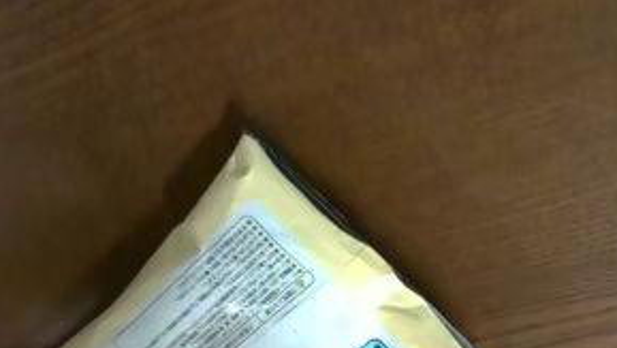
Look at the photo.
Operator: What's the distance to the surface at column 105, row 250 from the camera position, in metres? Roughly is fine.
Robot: 0.32 m.
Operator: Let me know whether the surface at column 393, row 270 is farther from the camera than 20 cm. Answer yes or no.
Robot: Yes.
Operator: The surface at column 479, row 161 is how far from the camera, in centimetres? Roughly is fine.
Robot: 25 cm.
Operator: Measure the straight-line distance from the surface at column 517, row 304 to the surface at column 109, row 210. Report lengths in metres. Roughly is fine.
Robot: 0.17 m.
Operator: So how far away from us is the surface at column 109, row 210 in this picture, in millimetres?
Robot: 308 mm.
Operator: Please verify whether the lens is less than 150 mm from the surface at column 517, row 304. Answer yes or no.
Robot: No.
